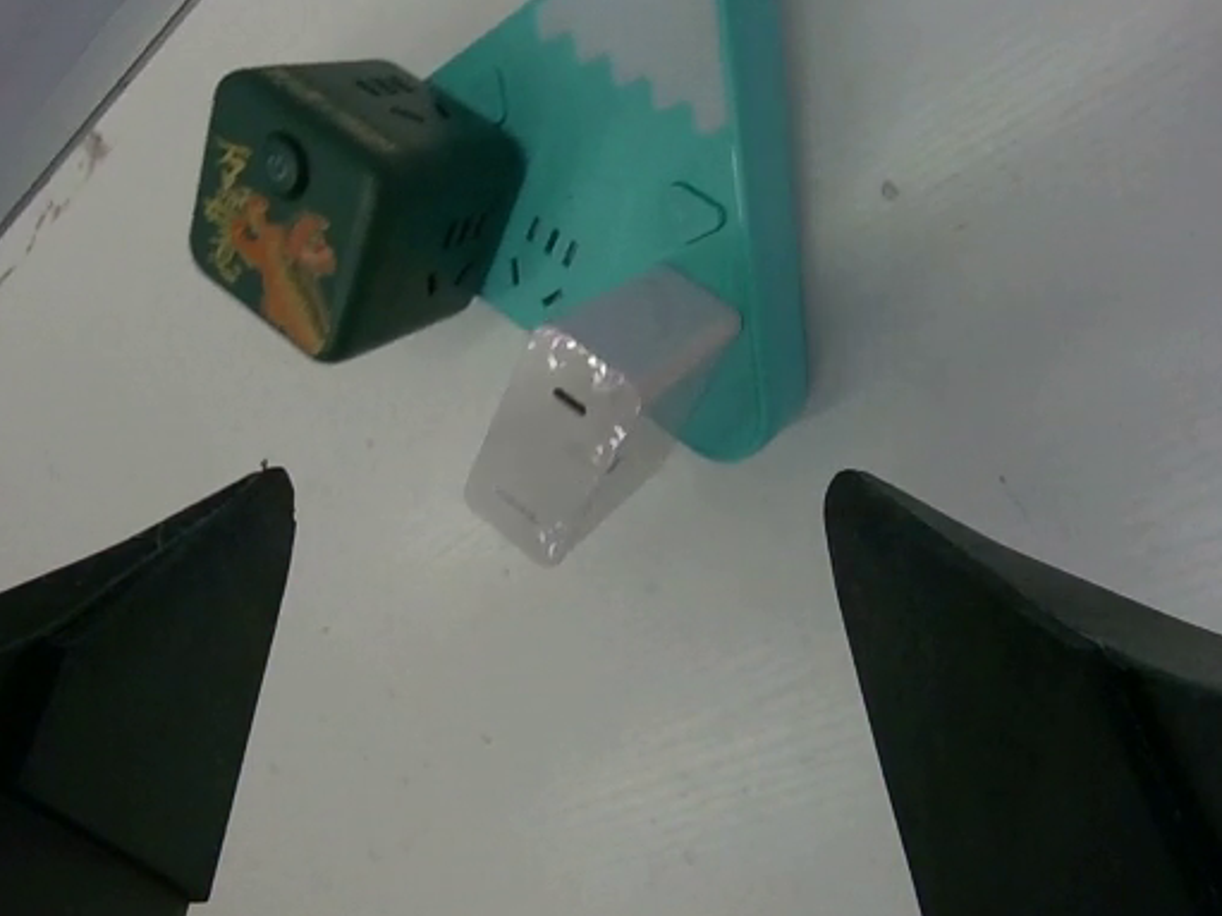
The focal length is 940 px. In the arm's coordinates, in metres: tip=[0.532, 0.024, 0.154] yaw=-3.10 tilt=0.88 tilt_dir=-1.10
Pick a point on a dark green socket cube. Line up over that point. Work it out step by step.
Dark green socket cube: pixel (359, 190)
Where the gripper would land: (744, 418)
Error right in the image ≈ -0.067 m
Error up in the image ≈ 0.054 m
Image right, in the arm's axes = (cos(yaw), sin(yaw)) = (cos(-3.10), sin(-3.10)) = (-0.999, -0.042)
Image up, in the arm's axes = (-sin(yaw), cos(yaw)) = (0.042, -0.999)
Move = error right · image right + error up · image up = -0.067 · (-0.999, -0.042) + 0.054 · (0.042, -0.999) = (0.069, -0.051) m
Target = tip + move = (0.532, 0.024) + (0.069, -0.051) = (0.601, -0.027) m
Distance to move = √(0.069² + (-0.051)²) = 0.086 m
Lined up before moving (within 0.02 m)? 0.086 ≥ 0.02, so no
